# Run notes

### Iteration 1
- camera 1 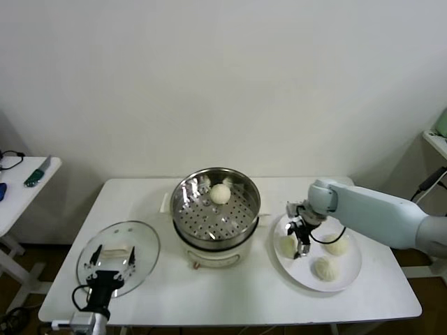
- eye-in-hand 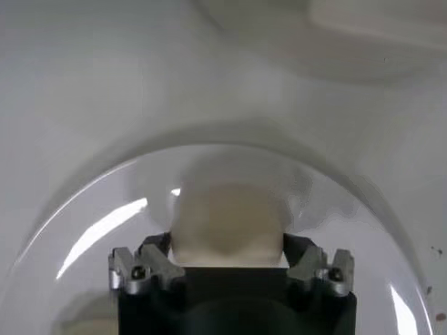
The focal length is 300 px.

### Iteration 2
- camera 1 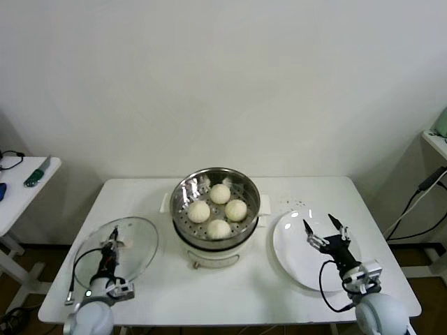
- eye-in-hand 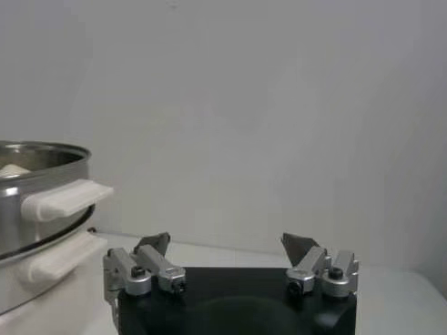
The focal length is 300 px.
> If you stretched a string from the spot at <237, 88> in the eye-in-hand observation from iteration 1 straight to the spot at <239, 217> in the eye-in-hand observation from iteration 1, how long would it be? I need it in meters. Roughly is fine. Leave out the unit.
0.11
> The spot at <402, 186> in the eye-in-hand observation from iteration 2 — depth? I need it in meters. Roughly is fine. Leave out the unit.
0.52
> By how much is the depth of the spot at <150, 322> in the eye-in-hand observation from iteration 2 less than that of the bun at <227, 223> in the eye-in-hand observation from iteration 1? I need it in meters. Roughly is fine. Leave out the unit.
0.09
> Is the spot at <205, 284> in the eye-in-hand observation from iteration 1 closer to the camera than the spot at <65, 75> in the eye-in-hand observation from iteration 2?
Yes.
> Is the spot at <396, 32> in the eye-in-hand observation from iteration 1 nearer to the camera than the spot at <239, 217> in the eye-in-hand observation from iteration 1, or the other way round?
spot at <239, 217> in the eye-in-hand observation from iteration 1
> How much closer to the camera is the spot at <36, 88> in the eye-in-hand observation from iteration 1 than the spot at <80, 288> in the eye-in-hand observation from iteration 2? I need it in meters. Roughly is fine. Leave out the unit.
0.12
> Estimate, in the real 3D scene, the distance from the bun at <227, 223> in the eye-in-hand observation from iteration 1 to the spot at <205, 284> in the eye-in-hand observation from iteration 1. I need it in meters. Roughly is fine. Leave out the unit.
0.07
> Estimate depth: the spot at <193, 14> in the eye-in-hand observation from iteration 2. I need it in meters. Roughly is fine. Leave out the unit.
0.53
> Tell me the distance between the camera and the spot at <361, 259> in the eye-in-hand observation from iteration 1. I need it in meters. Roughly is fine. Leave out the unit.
0.23
